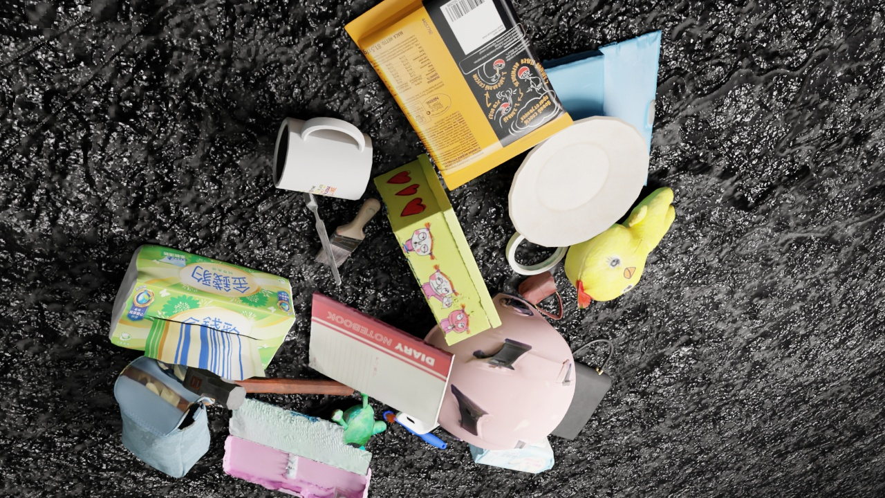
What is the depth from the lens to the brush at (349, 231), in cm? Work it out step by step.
Opposite edges: (377, 199), (325, 265)
Real span across the view: about 10.2 cm
Span in pixels = sqrt((377 - 325)^2 + (265 - 199)^2) = 84 px
Focal length: about 630 px
Depth = focal length * real span / span in pixels = 630 * 10.2 / 84 = 76.5 cm
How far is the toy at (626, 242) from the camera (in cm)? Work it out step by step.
Opposite edges: (568, 279), (675, 209)
Real span across the view: about 18.3 cm
Span in pixels = sqrt((675 - 568)^2 + (279 - 209)^2) = 128 px
Depth = focal length * real span / span in pixels = 630 * 18.3 / 128 = 90.1 cm
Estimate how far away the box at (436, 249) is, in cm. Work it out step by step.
Opposite edges: (399, 167), (472, 335)
Real span across the view: about 23.0 cm
Span in pixels = sqrt((472 - 399)^2 + (335 - 167)^2) = 183 px
Depth = focal length * real span / span in pixels = 630 * 23.0 / 183 = 79.2 cm
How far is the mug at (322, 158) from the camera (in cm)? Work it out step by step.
Opposite edges: (273, 158), (372, 158)
Real span across the view: about 10.6 cm
Span in pixels = 372 - 273 = 99 px
Depth = focal length * real span / span in pixels = 630 * 10.6 / 99 = 67.5 cm
